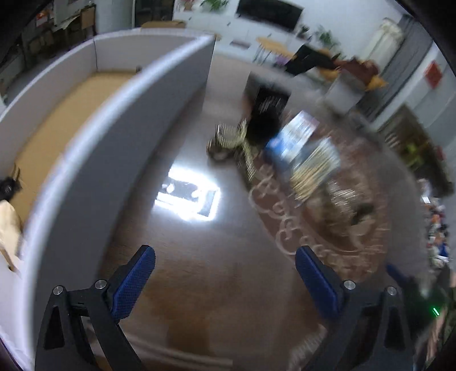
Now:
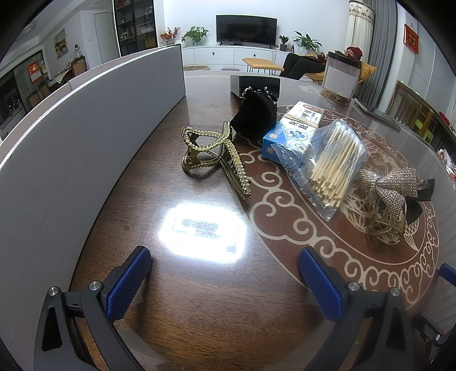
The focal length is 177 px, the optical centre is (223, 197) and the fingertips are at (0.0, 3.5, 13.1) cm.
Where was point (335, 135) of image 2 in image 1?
[316, 152]
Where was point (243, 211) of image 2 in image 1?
[244, 190]
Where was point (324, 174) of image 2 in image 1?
[301, 178]
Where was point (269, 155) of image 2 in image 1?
[268, 153]
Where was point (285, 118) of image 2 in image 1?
[286, 129]
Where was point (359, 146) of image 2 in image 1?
[333, 163]
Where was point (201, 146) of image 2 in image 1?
[225, 141]
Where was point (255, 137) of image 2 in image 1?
[260, 136]
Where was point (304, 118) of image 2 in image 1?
[300, 131]
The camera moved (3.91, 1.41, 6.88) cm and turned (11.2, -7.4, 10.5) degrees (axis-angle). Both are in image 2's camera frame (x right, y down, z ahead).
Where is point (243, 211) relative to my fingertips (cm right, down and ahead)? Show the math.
Match in image 1: (244, 190)
Lens distortion: small
Corrected for the turn = (244, 190) rotated by (-11.2, 7.4, -10.5) degrees = (269, 219)
Parallax in x = 269 - 243 = 26 px
Pixels from centre = 269 - 223 = 46 px
Depth = (focal length * move right - pixels from centre * move ahead) / parallax = (177 * 3.91 - 46 * 6.88) / 26 = (692.07 - 316.48) / 26 = 375.59 / 26 = 14.4 cm
Right of the camera = (x - centre x) * depth / focal length = (243 - 223) * 14.4 / 177 = 1.6 cm
Down from the camera = (y - centre y) * depth / focal length = (211 - 197) * 14.4 / 177 = 1.1 cm
From the fingertips = (right, down, depth) - fingertips = (1.6, 1.1, 14.4) - (0.0, 3.5, 13.1) = (1.6, -2.4, 1.3) cm
Between the fingers? no
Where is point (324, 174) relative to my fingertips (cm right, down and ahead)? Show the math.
Match in image 1: (301, 178)
Lens distortion: too large to triangulate
Depth ≈ 13.7 cm
Right of the camera ≈ 9.0 cm
Down from the camera ≈ -2.0 cm
From the fingertips = (right, down, depth) - fingertips = (9.0, -2.0, 13.7) - (0.0, 3.5, 13.1) = (9.0, -5.5, 0.6) cm
Between the fingers? no
